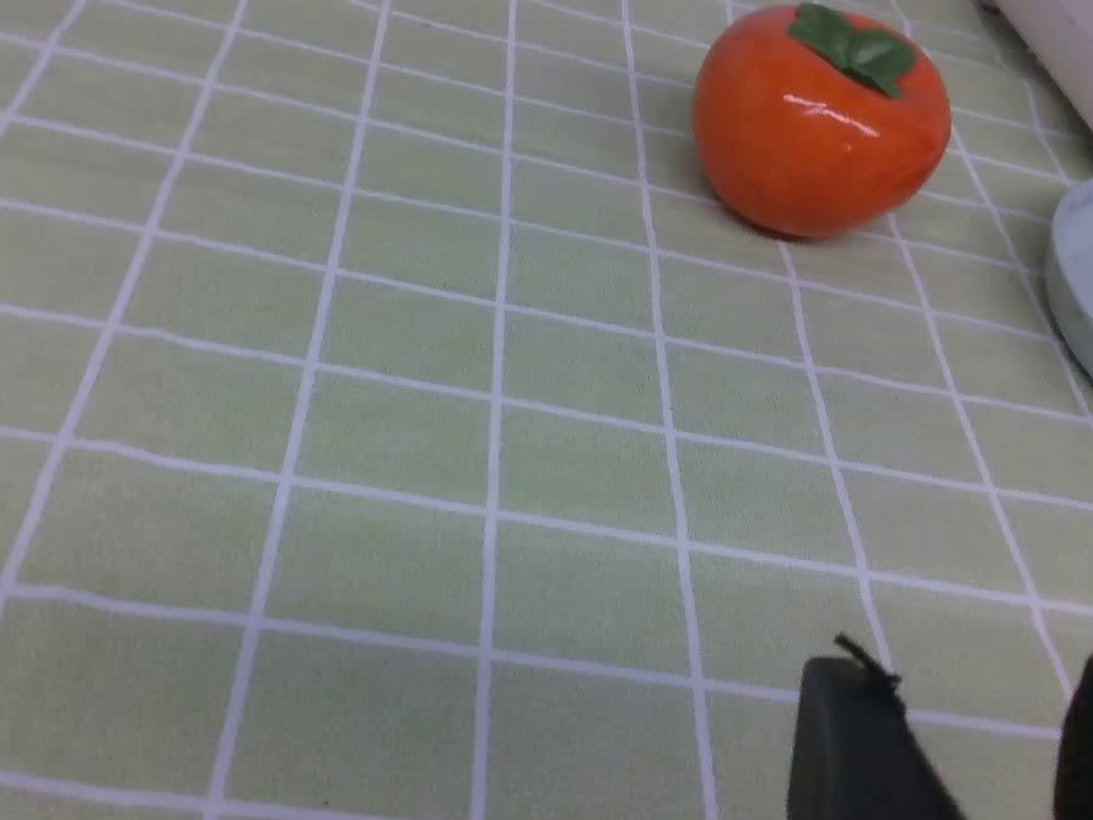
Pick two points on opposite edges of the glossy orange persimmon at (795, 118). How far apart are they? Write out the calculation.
Physical size ≈ 8.1 cm
Opposite edges: (694, 90), (941, 160)
Apparent size = √((941 - 694)² + (160 - 90)²) = 257 px
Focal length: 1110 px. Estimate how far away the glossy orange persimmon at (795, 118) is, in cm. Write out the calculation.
Distance from the camera = focal length × physical size / apparent size = 1110 × 8.1 / 257 = 35.0 cm
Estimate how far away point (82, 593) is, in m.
0.211
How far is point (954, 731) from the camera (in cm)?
24.4
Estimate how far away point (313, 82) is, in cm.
35.8
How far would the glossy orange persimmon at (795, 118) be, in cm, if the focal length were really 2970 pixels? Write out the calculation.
Distance from the camera = focal length × physical size / apparent size = 2970 × 8.1 / 257 = 93.6 cm
